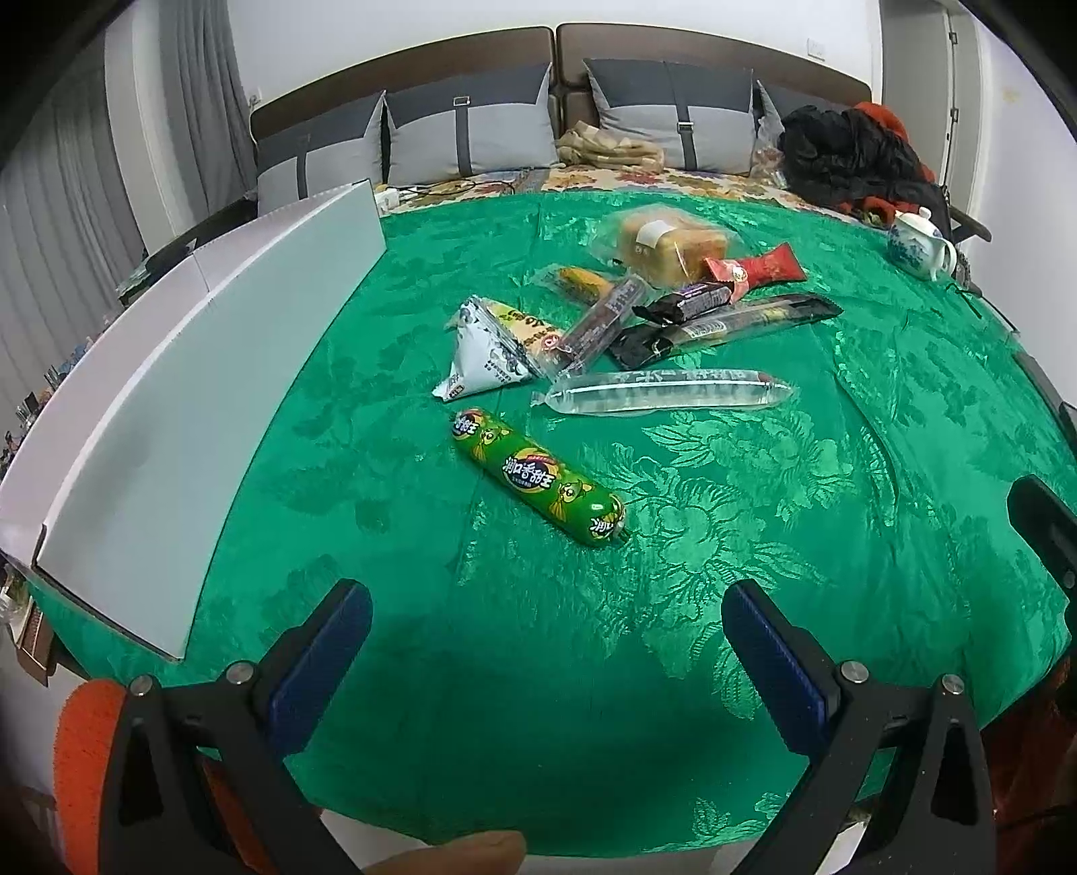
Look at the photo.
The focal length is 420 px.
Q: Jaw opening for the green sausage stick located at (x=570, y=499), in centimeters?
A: 2.2 cm
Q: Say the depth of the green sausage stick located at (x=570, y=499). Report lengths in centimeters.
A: 16.1 cm
